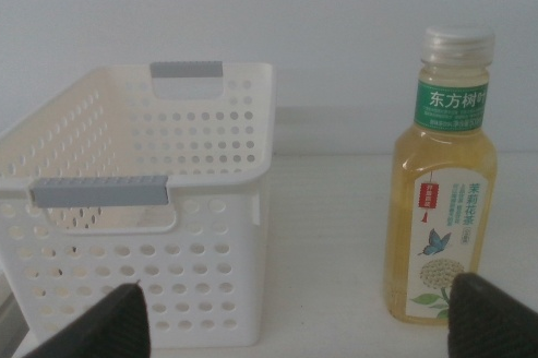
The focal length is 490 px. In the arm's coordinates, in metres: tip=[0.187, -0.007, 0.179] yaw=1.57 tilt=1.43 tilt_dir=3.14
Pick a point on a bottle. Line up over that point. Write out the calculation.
Bottle: at (443, 167)
Where the gripper would land: below the picture
Gap right in the picture: about 0.092 m
Gap up in the picture: about 0.171 m
Picture right, in the arm's axes = (cos(yaw), sin(yaw)) = (cos(1.57), sin(1.57)) = (0.001, 1.000)
Picture up, in the arm's axes = (-sin(yaw), cos(yaw)) = (-1.000, 0.001)
Move = gap right * picture right + gap up * picture up = 0.092 * (0.001, 1.000) + 0.171 * (-1.000, 0.001) = (-0.171, 0.092) m
Target = tip + move = (0.187, -0.007) + (-0.171, 0.092) = (0.016, 0.085) m
Length of the move = sqrt((-0.171)^2 + 0.092^2) = 0.194 m
Lined up before the move (within 0.02 m)? 0.194 >= 0.02, so no
